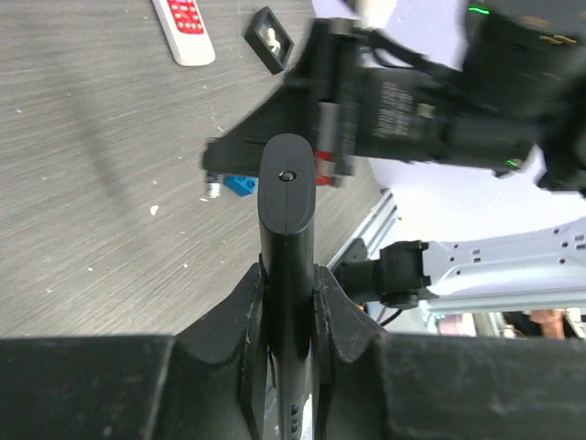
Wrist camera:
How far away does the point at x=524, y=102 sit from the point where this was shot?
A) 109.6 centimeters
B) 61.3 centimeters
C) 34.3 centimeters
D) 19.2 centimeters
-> D) 19.2 centimeters
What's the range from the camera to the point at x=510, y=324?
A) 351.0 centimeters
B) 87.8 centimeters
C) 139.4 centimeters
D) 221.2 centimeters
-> C) 139.4 centimeters
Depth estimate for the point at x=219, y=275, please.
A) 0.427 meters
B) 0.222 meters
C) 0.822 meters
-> A) 0.427 meters
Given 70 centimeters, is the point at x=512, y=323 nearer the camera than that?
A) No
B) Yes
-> A) No
